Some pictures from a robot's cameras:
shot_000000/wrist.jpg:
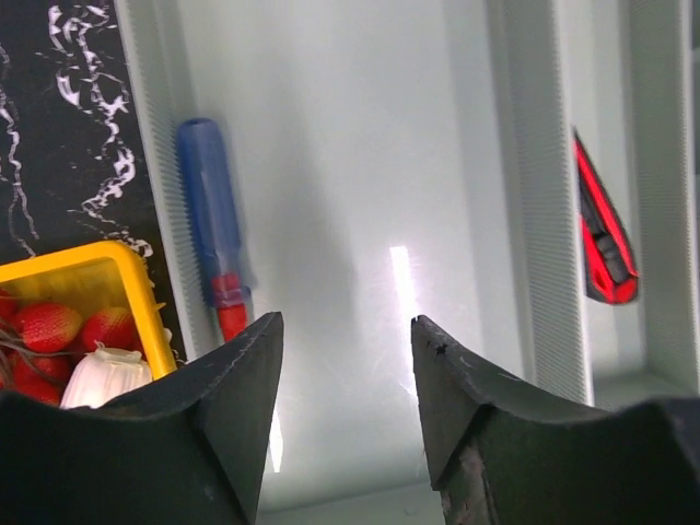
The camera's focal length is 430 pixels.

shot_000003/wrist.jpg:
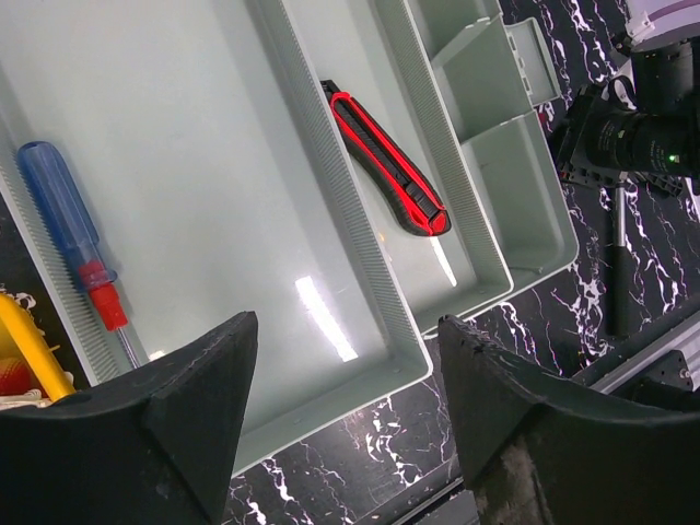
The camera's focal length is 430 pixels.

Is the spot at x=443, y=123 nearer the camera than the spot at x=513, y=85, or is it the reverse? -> the spot at x=443, y=123
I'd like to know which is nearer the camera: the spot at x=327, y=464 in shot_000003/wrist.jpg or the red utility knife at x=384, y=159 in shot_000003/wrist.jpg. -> the red utility knife at x=384, y=159 in shot_000003/wrist.jpg
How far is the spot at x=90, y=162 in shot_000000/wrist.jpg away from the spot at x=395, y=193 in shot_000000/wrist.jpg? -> 29.9 centimetres
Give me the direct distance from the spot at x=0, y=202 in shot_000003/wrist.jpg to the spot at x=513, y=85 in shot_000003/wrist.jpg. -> 50.6 centimetres
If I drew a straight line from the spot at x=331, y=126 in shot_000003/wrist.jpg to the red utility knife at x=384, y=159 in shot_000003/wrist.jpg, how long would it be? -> 11.5 centimetres
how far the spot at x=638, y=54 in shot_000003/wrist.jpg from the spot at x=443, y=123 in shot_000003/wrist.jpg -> 18.2 centimetres
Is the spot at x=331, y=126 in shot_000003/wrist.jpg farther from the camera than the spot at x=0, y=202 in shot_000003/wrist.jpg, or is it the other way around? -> the spot at x=0, y=202 in shot_000003/wrist.jpg
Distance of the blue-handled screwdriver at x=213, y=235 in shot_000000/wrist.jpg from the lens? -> 18.5 centimetres
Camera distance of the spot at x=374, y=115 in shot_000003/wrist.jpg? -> 35.9 centimetres
